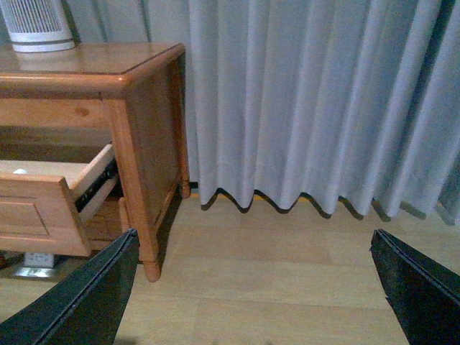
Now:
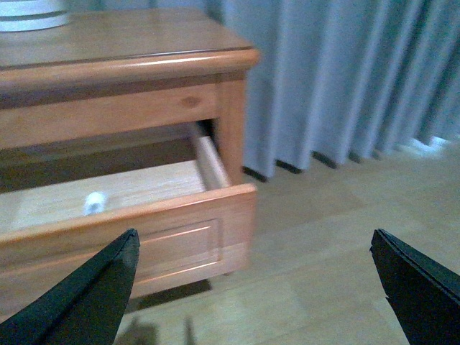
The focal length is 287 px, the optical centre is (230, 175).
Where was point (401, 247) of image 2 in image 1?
on the gripper
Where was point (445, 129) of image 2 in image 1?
out of view
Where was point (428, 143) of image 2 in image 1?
out of view
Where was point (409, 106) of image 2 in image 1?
out of view
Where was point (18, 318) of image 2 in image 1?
on the gripper
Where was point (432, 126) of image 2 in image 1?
out of view
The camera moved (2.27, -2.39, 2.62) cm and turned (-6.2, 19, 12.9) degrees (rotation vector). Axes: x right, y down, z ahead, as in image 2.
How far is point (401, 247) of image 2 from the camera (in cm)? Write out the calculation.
In image 1: it moves with the camera, so can't triangulate
Estimated depth ≈ 8.7 cm
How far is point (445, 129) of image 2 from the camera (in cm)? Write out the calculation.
In image 1: out of view, so can't triangulate
Estimated depth ≈ 114.0 cm
